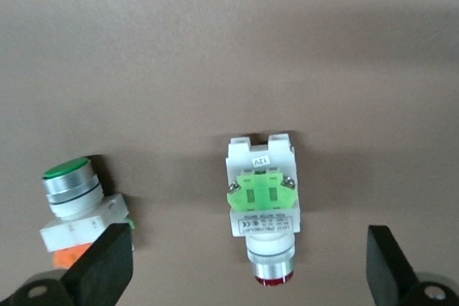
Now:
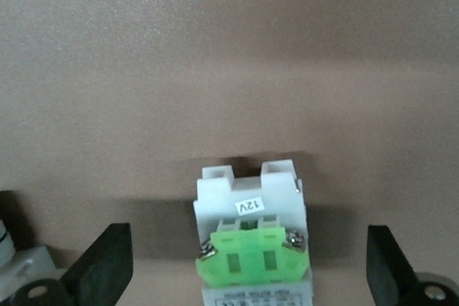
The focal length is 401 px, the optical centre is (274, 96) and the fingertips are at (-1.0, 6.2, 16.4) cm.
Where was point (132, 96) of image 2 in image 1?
[185, 93]
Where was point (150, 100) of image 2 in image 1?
[196, 96]
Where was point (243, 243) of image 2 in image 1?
[257, 182]
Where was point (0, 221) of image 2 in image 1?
[95, 174]
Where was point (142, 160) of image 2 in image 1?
[190, 134]
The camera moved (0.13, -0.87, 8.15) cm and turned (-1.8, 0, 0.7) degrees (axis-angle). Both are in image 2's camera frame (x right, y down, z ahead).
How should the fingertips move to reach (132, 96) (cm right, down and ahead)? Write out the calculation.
In image 1: (185, 93)
Lens distortion: small
Corrected for the turn = (185, 93) rotated by (1.8, 0, -0.7) degrees = (185, 81)
Shift in x = 185 - 132 = 53 px
Pixels from centre = 185 - 274 = -89 px
Depth = (focal length × move right - pixels from centre × move ahead) / shift = (401 × 0.13 - (-89) × 8.15) / 53 = (52.13 - (-725.35)) / 53 = 777.48 / 53 = 14.7 cm
Right of the camera = (x - centre x) × depth / focal length = (132 - 274) × 14.7 / 401 = -5.2 cm
Down from the camera = (y - centre y) × depth / focal length = (96 - 96) × 14.7 / 401 = 0.0 cm
From the fingertips = (right, down, depth) - fingertips = (-5.2, 0.0, 14.7) - (-1.0, 6.2, 16.4) = (-4.2, -6.2, -1.7) cm
Is that point where the fingertips would close? no
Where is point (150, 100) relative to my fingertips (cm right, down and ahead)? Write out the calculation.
In image 1: (196, 96)
Lens distortion: small
Corrected for the turn = (196, 96) rotated by (1.8, 0, -0.7) degrees = (196, 84)
Shift in x = 196 - 150 = 46 px
Pixels from centre = 196 - 274 = -78 px
Depth = (focal length × move right - pixels from centre × move ahead) / shift = (401 × 0.13 - (-78) × 8.15) / 46 = (52.13 - (-635.7)) / 46 = 687.83 / 46 = 15.0 cm
Right of the camera = (x - centre x) × depth / focal length = (150 - 274) × 15.0 / 401 = -4.6 cm
Down from the camera = (y - centre y) × depth / focal length = (100 - 96) × 15.0 / 401 = 0.1 cm
From the fingertips = (right, down, depth) - fingertips = (-4.6, 0.1, 15.0) - (-1.0, 6.2, 16.4) = (-3.6, -6.1, -1.4) cm
Is that point where the fingertips would close? no
